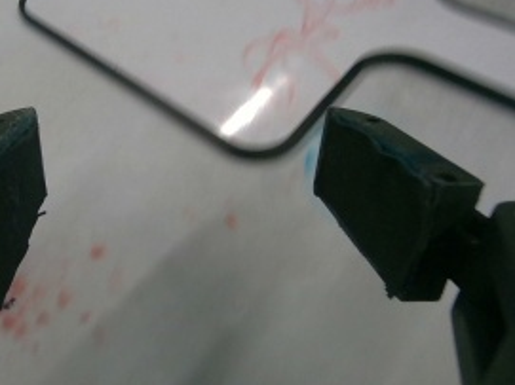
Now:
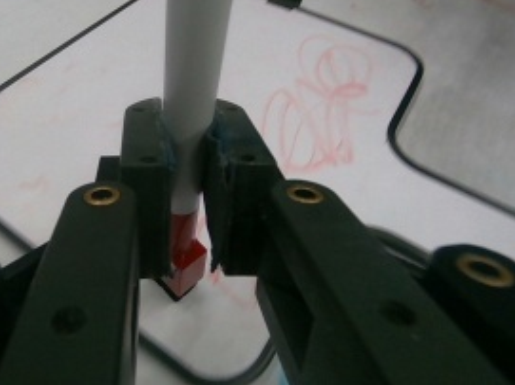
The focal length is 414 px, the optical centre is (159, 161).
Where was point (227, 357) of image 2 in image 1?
[261, 135]
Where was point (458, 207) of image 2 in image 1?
[495, 37]
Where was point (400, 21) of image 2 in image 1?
out of view
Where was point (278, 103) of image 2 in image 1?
out of view
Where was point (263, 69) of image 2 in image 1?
out of view
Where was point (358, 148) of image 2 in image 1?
out of view
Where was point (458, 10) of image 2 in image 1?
out of view
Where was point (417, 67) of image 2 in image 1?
out of view
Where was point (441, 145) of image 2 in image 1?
out of view
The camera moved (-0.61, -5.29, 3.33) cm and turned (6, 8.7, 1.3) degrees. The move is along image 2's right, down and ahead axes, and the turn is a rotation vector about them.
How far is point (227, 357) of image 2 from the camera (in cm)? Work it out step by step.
Same point in image 1: (261, 135)
Lens distortion: small
With the camera's turn undone = (261, 135) rotated by (-6, -8.7, -1.3) degrees = (196, 177)
Parallax in y = 177 - 357 = -180 px
Pixels from centre = 177 - 161 = 16 px
Depth = (focal length × move down - pixels from centre × move ahead) / parallax = (414 × (-5.29) - 16 × 3.33) / (-180) = (-2190.06 - 53.28) / (-180) = -2243.34 / (-180) = 12.5 cm
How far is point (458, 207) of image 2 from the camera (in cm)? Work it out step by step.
Same point in image 1: (495, 37)
Lens distortion: small
With the camera's turn undone = (495, 37) rotated by (-6, -8.7, -1.3) degrees = (393, 87)
Parallax in y = 87 - 207 = -120 px
Pixels from centre = 87 - 161 = -74 px
Depth = (focal length × move down - pixels from centre × move ahead) / parallax = (414 × (-5.29) - (-74) × 3.33) / (-120) = (-2190.06 - (-246.42)) / (-120) = -1943.64 / (-120) = 16.2 cm
